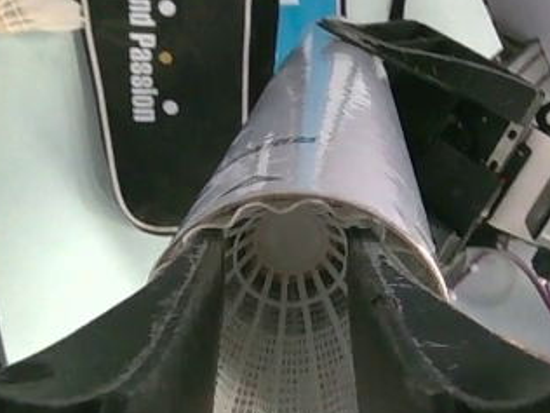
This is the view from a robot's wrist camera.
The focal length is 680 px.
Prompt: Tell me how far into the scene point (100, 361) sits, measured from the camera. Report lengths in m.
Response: 0.081

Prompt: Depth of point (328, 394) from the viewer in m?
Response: 0.161

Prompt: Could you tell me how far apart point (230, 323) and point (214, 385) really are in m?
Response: 0.025

